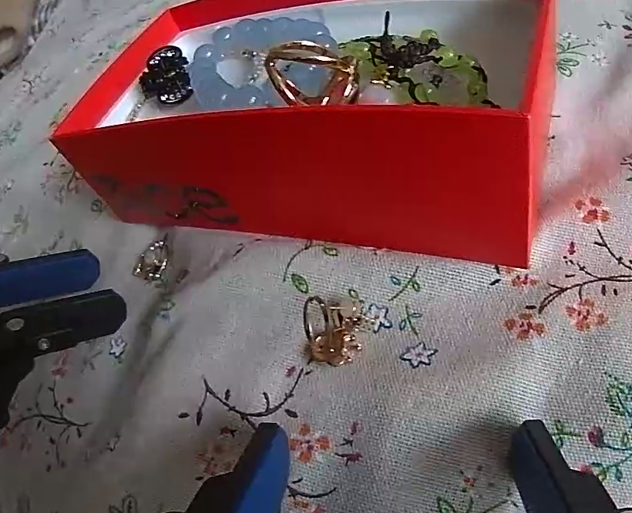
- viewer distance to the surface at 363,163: 11.7 centimetres
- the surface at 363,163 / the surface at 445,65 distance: 3.7 centimetres
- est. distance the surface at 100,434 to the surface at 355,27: 17.5 centimetres
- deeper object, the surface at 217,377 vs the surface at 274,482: the surface at 217,377
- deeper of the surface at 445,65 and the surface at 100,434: the surface at 100,434
